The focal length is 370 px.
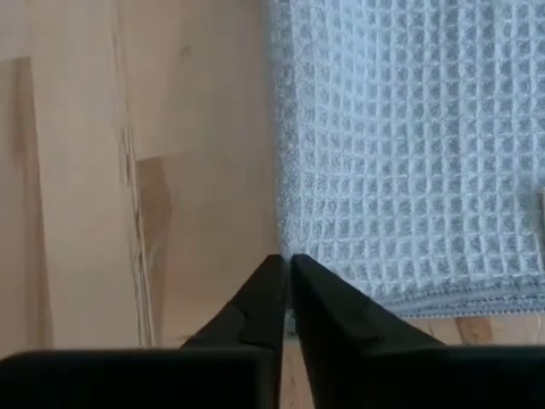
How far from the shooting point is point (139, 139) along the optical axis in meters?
0.154

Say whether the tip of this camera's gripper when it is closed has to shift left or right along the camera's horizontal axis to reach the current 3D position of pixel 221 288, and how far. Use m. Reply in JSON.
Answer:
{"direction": "left", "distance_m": 0.025}

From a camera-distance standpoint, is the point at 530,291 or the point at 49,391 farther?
the point at 530,291

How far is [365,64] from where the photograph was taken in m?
0.141

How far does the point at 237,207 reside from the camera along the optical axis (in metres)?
0.149

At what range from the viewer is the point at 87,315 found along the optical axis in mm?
146

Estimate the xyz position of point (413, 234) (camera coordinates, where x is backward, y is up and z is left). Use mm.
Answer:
(-139, -11, -52)

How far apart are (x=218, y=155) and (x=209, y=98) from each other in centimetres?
2.5

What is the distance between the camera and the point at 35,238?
0.496 feet

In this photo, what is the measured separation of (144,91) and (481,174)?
139mm

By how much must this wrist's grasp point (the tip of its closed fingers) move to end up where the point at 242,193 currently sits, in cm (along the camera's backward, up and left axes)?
(-4.0, 2.3, 1.7)

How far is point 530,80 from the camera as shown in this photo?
0.463 feet

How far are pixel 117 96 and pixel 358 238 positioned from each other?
117 millimetres

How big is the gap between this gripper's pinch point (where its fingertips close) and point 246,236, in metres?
0.041

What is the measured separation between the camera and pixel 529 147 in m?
0.141

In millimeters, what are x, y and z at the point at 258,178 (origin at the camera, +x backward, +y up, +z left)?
(-150, 10, 6)

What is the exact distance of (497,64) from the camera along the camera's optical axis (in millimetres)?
142

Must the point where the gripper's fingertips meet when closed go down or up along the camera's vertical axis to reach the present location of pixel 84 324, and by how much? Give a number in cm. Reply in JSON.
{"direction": "down", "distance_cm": 3.0}

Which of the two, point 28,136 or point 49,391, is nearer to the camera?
point 49,391

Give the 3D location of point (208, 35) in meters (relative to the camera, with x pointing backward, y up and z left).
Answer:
(-0.159, 0.073, 0.028)

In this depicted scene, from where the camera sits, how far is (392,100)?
0.144 metres

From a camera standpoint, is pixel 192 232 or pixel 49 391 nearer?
pixel 49 391

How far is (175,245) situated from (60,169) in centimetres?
6.2

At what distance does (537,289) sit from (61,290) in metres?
0.185

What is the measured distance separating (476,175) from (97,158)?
152mm
